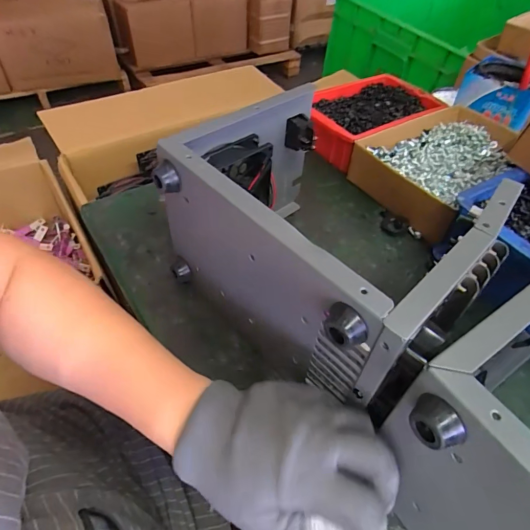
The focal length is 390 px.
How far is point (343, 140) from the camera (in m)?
0.56
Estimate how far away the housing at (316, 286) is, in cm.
33.6
